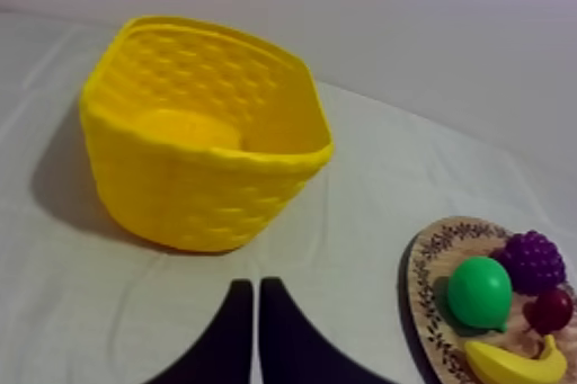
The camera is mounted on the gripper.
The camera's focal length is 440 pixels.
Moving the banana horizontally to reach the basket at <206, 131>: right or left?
left
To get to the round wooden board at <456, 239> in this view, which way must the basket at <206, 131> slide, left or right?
right
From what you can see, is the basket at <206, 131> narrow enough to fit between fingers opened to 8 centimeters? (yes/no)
no
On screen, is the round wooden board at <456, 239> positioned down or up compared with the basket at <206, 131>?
down
